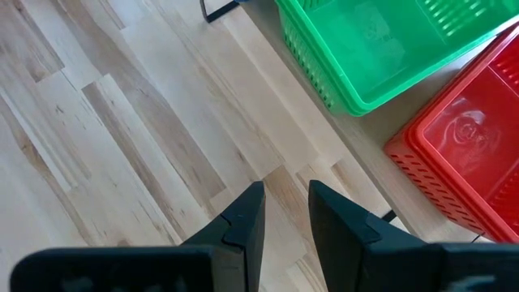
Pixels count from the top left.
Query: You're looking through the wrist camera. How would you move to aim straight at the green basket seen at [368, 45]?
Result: The sideways and vertical offset from the gripper's axis to the green basket seen at [368, 45] is 0.088 m right and 0.059 m up.
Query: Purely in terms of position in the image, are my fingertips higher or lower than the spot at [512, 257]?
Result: The fingertips are higher in the image.
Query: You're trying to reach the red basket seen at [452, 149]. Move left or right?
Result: Aligning the TCP with the red basket seen at [452, 149] requires a shift to the right.
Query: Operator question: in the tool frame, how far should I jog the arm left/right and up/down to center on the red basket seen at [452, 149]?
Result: To line the gripper up with the red basket seen at [452, 149] in its own frame, it should move 0.156 m right and 0.027 m down.
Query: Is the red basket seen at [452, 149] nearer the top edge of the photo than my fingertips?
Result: Yes.
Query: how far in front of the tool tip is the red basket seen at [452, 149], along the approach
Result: The axial distance from the jaws to the red basket seen at [452, 149] is 0.120 m.
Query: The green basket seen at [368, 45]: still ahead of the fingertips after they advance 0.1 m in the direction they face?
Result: yes
